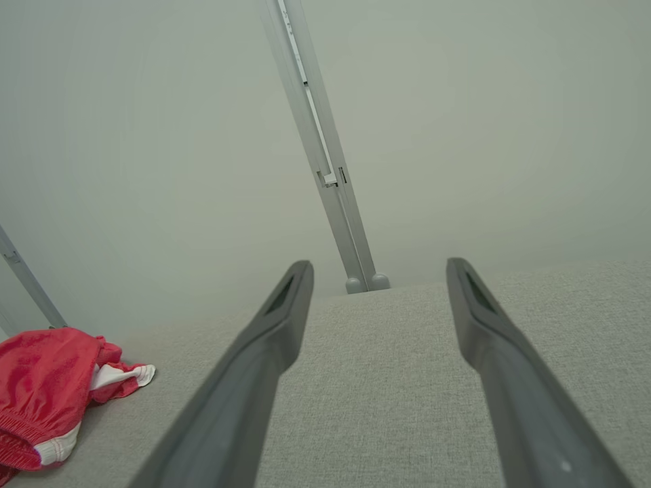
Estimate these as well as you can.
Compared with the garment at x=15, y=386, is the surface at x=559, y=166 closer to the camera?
No.
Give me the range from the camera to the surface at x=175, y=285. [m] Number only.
0.973
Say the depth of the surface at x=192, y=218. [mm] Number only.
863
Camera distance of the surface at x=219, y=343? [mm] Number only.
461
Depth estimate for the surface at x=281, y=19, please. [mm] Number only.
625
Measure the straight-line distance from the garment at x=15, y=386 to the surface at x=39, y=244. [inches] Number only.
34.0
